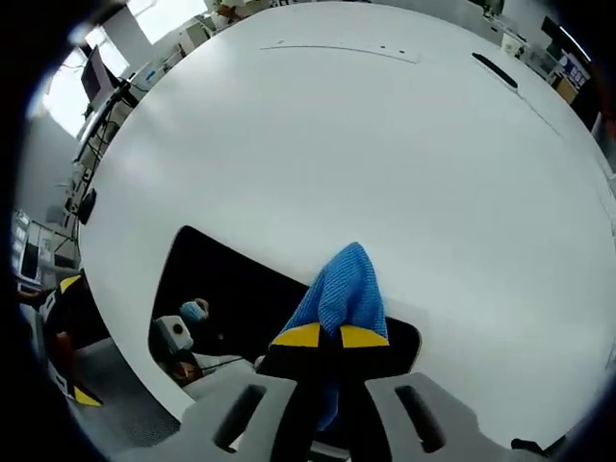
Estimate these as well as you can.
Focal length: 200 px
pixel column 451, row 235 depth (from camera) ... 5.4 inches.
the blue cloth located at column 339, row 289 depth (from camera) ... 4.1 inches.
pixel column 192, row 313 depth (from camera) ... 5.5 inches.
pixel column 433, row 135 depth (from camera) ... 6.5 inches.
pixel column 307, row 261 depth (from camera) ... 5.7 inches.
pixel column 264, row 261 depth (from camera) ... 5.9 inches.
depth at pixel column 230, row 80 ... 9.6 inches.
